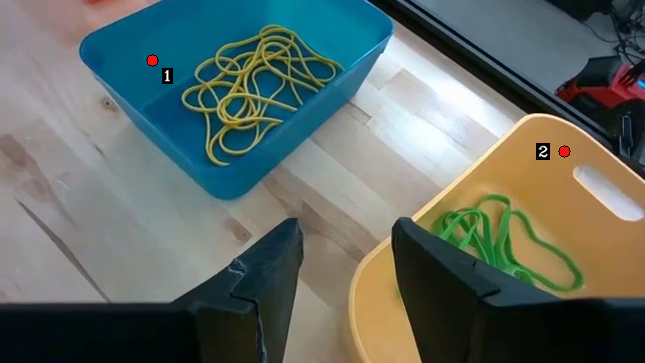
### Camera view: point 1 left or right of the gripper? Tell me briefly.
Left, I think.

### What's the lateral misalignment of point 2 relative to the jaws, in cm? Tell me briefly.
About 15.4 centimetres to the right, I think.

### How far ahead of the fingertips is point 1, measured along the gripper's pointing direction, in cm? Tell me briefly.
15.6 centimetres or so.

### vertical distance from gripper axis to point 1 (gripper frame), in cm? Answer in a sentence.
Move 5.2 centimetres up.

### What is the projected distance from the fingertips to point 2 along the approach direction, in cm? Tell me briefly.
Something like 11.7 centimetres.

